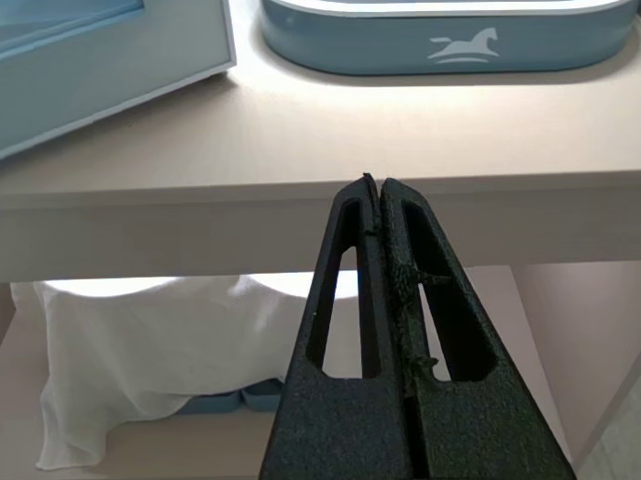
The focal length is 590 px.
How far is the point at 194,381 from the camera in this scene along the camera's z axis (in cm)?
74.9

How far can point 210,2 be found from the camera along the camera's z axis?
44.0 cm

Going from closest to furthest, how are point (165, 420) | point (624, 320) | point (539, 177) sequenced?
1. point (539, 177)
2. point (624, 320)
3. point (165, 420)

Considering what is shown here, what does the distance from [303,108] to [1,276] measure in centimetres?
26.8

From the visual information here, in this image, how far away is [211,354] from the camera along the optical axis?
2.352ft

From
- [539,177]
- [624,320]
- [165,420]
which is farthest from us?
[165,420]

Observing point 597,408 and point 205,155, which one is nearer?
point 205,155

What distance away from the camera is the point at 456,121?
1.457 feet

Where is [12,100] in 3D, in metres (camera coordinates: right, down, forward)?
(-0.202, -0.092, 0.390)

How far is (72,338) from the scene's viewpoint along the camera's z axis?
704 mm

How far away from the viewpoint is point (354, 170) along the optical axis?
1.340 ft

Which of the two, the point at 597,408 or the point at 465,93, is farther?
the point at 597,408

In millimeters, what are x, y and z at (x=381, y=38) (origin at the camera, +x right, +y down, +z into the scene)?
(48, -160, 467)

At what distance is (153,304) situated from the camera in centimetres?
67.6

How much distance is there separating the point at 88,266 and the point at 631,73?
46.0cm

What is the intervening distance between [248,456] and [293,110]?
502 millimetres

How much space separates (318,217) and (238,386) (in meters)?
0.403

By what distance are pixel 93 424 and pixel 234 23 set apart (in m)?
0.535

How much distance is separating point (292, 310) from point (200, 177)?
0.892ft

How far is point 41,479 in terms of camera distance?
771mm

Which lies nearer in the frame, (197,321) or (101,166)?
(101,166)

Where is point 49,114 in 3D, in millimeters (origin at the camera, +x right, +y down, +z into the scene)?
(-187, -86, 410)

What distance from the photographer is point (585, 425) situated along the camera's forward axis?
0.714 meters
